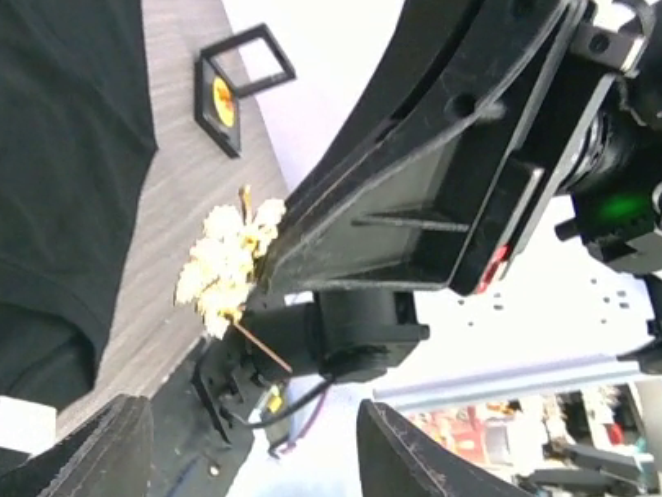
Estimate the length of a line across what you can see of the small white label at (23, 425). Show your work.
Actual span ~ 2.4 cm
Endpoints: (17, 450), (29, 402)
Apparent span = sqrt((29 - 17)**2 + (450 - 402)**2) = 49 px
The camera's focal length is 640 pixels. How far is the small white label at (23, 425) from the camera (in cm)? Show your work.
Depth = focal length * actual span / apparent span = 640 * 2.4 / 49 = 31.3 cm
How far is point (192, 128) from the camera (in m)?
0.558
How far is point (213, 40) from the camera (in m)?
0.637
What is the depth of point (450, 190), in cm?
22.0
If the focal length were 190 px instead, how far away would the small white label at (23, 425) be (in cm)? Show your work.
Depth = focal length * actual span / apparent span = 190 * 2.4 / 49 = 9.3 cm
